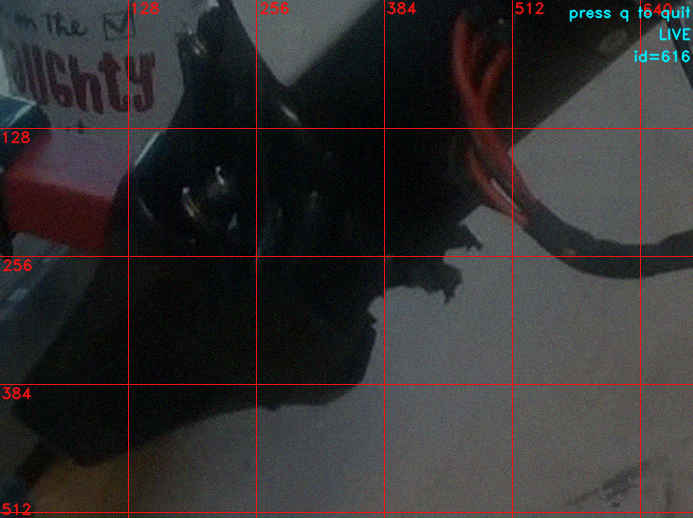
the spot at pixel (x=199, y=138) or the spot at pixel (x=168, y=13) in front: The spot at pixel (x=199, y=138).
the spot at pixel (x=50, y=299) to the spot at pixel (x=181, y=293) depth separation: 0.132 m.
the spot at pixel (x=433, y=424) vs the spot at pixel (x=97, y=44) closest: The spot at pixel (x=433, y=424).
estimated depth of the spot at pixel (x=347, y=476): 0.401 m.
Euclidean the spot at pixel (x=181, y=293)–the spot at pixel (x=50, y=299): 0.142 m.
